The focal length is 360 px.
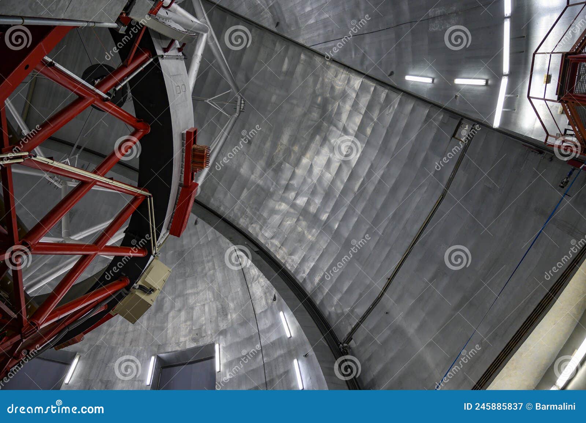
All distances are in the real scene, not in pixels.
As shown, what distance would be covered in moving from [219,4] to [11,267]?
41.4 ft

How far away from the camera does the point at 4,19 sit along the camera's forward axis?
3883 millimetres

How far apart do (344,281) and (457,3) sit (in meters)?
9.64

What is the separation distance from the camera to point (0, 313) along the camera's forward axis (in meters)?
7.93

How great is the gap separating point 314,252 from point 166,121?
8.79 m

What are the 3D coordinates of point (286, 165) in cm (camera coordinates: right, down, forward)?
(-27, -203, 1586)

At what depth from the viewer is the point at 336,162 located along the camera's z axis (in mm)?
14523

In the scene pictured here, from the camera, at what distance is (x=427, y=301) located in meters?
11.1

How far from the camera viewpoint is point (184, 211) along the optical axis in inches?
375

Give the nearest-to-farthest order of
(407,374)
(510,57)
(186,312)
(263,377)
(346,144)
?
(510,57)
(407,374)
(346,144)
(263,377)
(186,312)

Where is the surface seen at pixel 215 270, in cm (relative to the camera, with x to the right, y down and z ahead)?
(-433, 330, 2014)

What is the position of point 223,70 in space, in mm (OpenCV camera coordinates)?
(-2808, -5704, 14562)

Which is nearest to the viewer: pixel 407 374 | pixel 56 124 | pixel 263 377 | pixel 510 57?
pixel 56 124

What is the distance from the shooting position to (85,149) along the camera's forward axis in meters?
19.6

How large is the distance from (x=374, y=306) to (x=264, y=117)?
30.1 feet

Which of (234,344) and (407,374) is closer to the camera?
(407,374)

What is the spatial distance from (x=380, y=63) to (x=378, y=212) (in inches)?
200

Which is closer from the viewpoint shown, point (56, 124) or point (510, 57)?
point (56, 124)

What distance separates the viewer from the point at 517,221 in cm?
916

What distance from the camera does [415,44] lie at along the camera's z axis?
1052cm

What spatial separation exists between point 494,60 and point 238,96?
33.9 feet

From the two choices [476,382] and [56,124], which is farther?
[476,382]

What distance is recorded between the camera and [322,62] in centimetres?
1367
